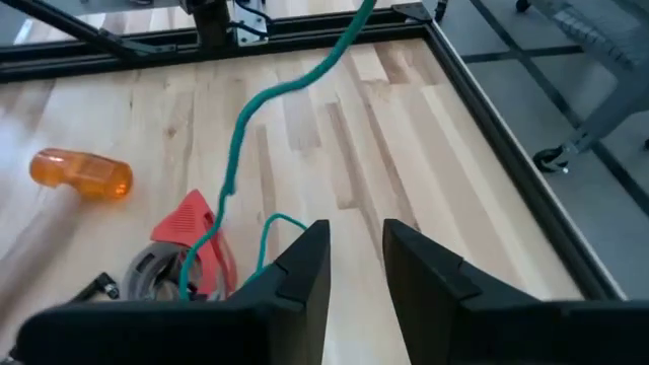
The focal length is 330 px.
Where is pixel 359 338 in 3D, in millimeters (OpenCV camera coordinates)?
(35, 154, 318)

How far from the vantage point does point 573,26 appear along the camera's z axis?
1.187 m

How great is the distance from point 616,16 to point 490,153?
1.247 meters

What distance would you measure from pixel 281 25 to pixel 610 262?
139.0 cm

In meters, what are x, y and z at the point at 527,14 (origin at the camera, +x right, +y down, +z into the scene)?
(1.337, -1.078, 2.127)

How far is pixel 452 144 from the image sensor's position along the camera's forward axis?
45.7 cm

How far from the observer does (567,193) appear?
1.347 m

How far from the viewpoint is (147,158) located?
441mm

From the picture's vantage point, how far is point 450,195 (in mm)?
410

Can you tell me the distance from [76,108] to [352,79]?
1.397 ft

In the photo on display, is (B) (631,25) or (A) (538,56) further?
(A) (538,56)

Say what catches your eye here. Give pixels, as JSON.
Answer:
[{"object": "cord", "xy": [293, 85]}]

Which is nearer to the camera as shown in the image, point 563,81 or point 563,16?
point 563,16

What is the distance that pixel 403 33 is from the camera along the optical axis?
588 millimetres

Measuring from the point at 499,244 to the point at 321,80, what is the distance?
13.70 inches

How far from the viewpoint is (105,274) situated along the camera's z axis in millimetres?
344

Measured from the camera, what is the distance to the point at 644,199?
1.334 meters

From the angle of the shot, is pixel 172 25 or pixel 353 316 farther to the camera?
pixel 172 25
